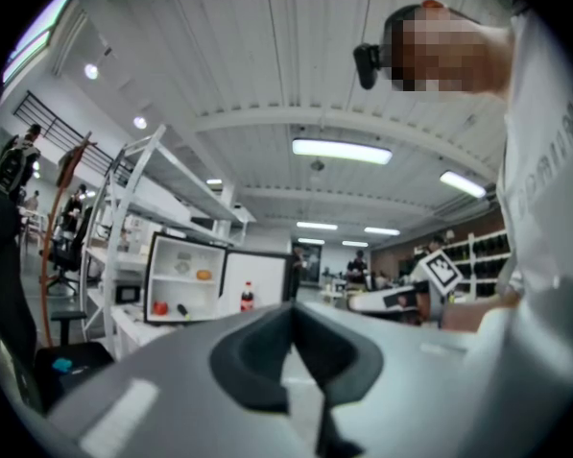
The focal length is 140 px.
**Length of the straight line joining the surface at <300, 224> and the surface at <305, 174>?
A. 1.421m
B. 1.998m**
B

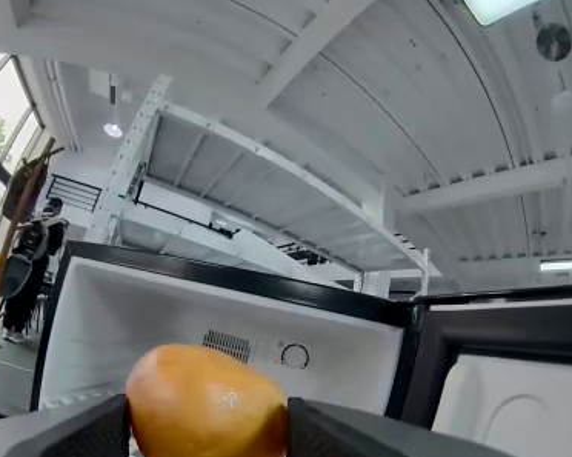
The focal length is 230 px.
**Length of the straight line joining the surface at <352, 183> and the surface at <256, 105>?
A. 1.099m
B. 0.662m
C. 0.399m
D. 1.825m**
A

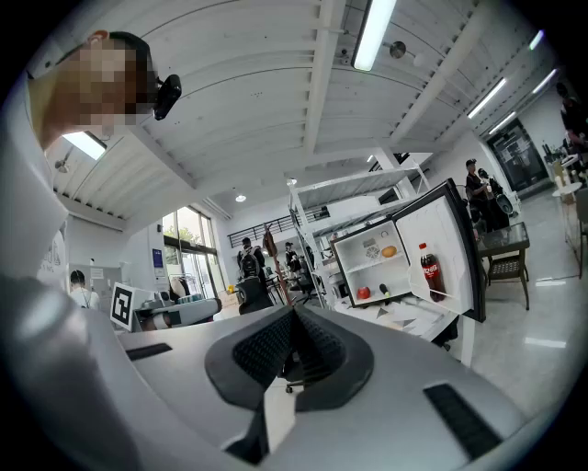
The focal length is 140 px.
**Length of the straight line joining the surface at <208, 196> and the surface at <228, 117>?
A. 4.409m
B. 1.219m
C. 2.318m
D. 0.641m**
B

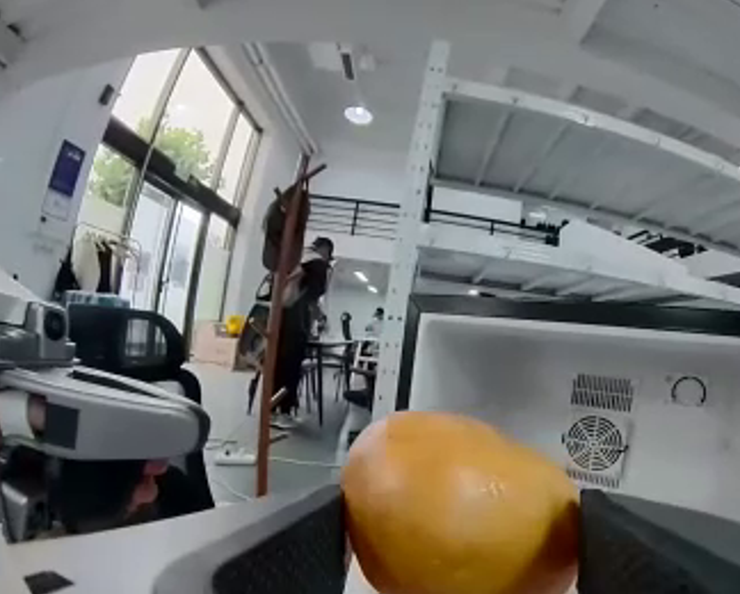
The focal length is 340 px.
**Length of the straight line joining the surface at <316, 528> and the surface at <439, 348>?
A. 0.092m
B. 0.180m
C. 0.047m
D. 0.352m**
D

